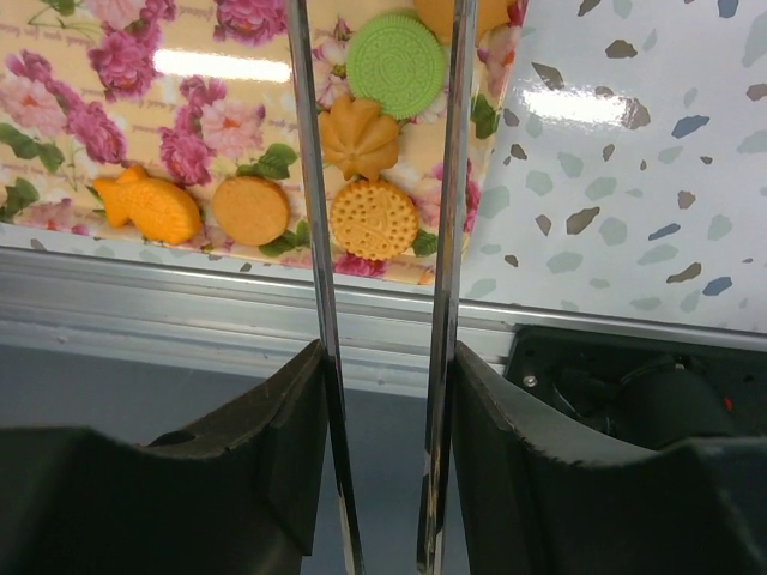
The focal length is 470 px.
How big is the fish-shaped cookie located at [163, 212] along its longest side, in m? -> 0.066 m
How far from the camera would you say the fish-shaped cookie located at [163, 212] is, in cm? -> 25.4 cm
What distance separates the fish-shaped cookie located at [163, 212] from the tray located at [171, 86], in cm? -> 6.5 cm
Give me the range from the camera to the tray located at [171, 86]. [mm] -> 231 mm
